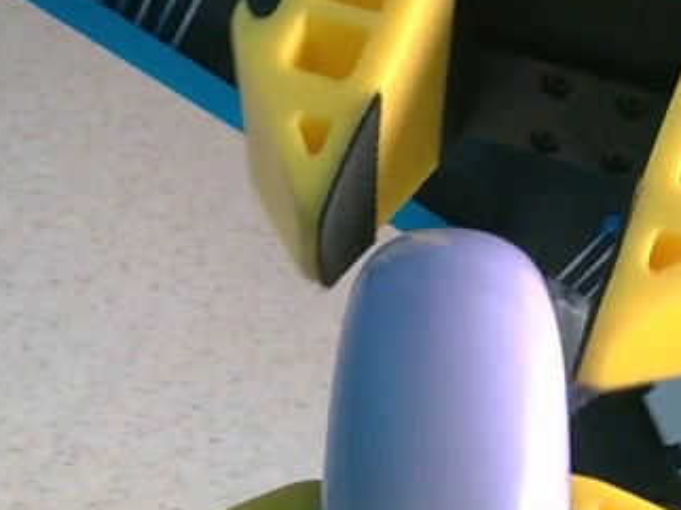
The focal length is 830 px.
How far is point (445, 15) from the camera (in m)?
0.140
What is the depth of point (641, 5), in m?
0.155
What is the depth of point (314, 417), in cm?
53.2
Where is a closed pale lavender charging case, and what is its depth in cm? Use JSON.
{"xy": [447, 462], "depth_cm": 6.0}
